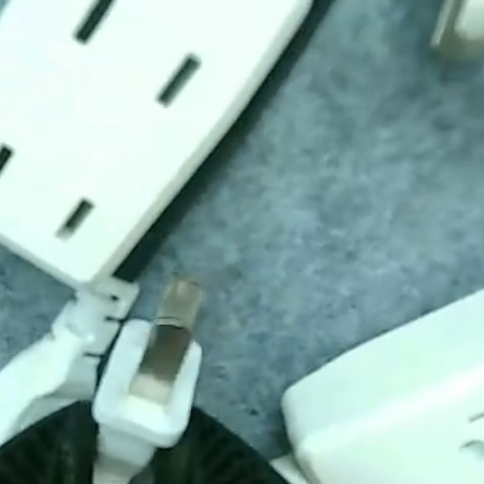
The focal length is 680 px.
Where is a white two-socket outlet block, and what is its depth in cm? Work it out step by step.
Pixel: (114, 87)
Edges: (6, 4), (216, 144)
Span in pixels = √((216 − 6)² + (144 − 4)²) = 252 px
True span ≈ 2.9 cm
Depth = focal length × true span / span in pixels = 680 × 2.9 / 252 = 7.8 cm
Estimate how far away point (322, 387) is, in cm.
11.3
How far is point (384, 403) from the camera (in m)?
0.102
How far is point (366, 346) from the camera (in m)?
0.114
